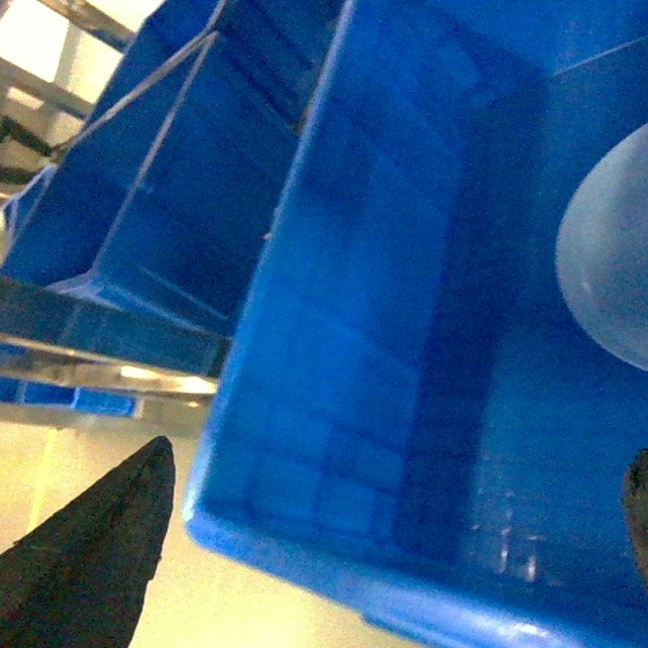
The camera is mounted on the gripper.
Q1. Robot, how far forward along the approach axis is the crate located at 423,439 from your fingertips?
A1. 222 mm.

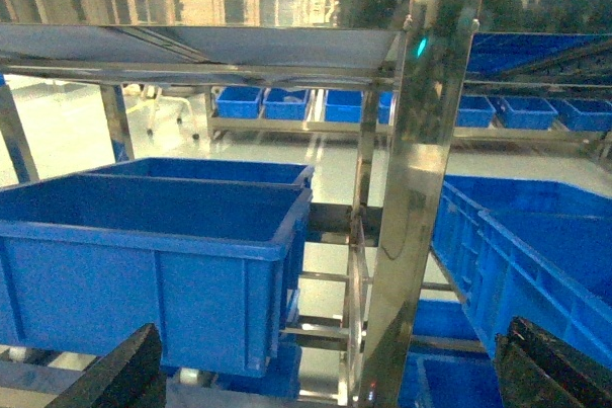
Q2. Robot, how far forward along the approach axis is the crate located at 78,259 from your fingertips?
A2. 312 mm.

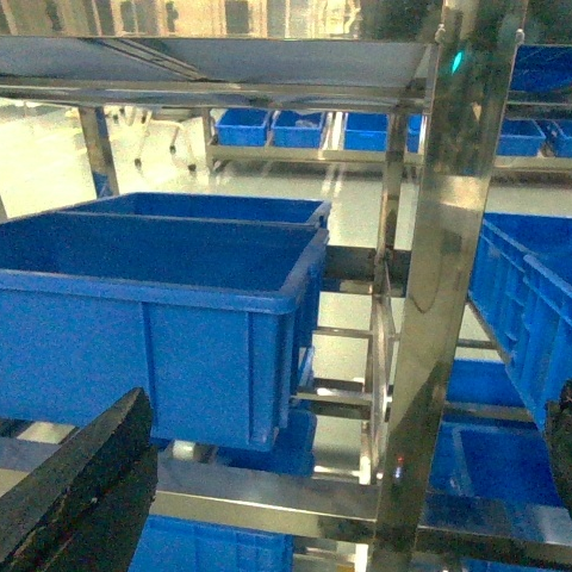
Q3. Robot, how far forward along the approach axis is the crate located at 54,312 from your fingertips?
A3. 312 mm.

